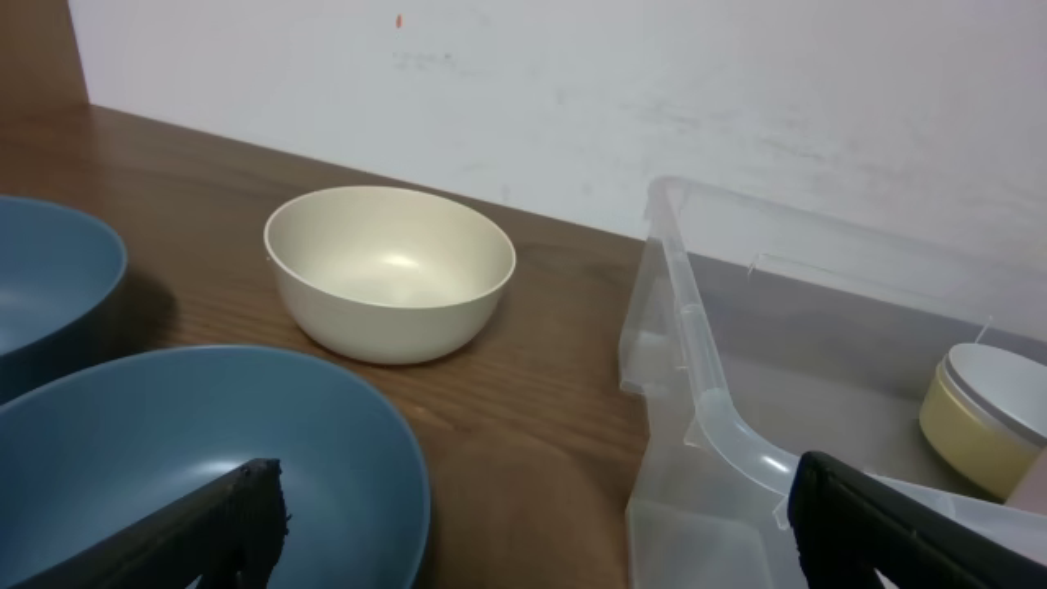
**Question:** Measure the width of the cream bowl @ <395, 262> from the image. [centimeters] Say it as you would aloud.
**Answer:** fifteen centimetres

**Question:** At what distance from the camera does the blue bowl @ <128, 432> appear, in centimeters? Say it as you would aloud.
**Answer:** twenty-four centimetres

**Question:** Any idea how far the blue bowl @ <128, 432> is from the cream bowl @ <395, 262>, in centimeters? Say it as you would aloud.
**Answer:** twenty-four centimetres

